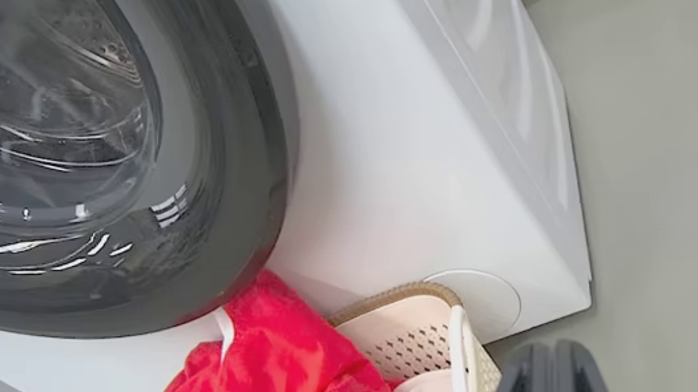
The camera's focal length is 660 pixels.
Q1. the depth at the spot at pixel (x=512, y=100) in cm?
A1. around 64.2 centimeters

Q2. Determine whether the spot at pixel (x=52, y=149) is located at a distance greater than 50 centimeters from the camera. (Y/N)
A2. Y

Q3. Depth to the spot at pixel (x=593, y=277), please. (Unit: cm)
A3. around 67.2 centimeters

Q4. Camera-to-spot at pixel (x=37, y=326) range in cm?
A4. around 65.7 centimeters

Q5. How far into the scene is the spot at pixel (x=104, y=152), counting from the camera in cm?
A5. around 61.9 centimeters

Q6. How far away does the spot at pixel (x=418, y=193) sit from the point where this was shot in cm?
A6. around 55.1 centimeters

